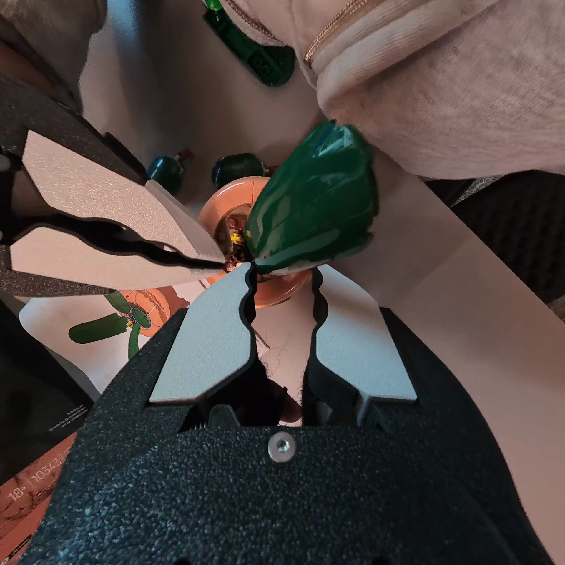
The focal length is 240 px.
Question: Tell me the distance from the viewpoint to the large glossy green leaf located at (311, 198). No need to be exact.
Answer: ~5 cm

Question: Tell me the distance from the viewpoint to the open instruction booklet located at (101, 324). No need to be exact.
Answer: ~24 cm

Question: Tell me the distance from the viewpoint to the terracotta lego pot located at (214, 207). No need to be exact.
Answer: ~15 cm

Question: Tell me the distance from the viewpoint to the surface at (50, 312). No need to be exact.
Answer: ~24 cm

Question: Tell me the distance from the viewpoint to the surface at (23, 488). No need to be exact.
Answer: ~18 cm

